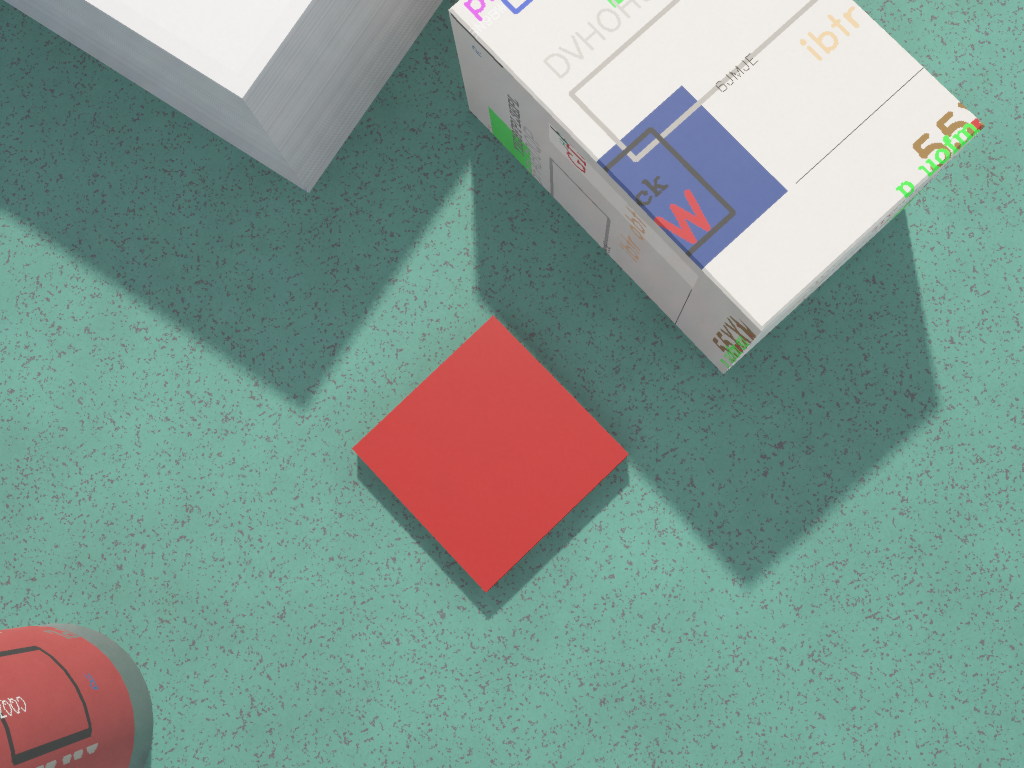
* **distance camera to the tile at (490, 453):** 332 mm
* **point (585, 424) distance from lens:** 332 mm
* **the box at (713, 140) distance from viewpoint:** 283 mm
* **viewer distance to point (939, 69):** 353 mm
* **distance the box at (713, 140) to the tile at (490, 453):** 113 mm
